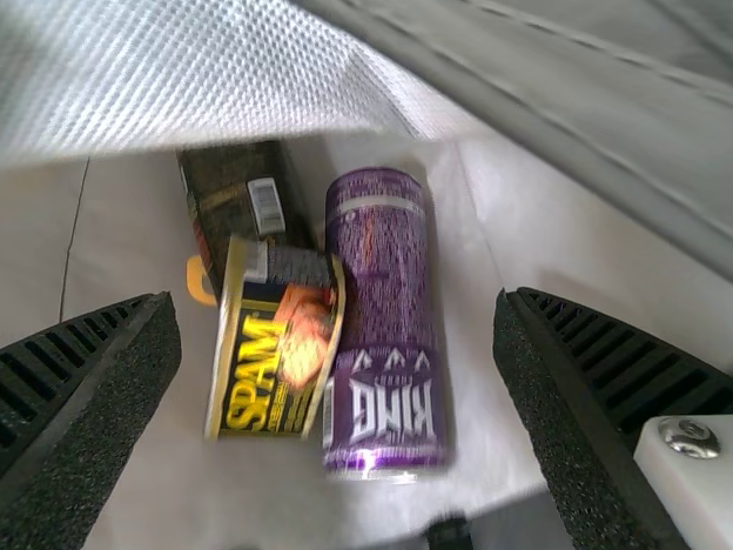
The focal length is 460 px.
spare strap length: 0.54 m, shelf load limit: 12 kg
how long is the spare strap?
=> 0.54 m
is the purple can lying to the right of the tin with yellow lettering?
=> Yes, it is.
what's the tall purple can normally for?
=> It holds a drink.
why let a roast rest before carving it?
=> Resting helps the meat keep its juices when it's cut.
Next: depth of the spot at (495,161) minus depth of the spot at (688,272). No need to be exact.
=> about 49 mm
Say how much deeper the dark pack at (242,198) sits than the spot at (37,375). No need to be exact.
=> about 175 mm
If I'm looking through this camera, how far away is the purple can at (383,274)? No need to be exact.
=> about 235 mm
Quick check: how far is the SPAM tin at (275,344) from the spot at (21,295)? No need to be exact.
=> about 164 mm
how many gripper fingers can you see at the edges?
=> There are two gripper fingers.
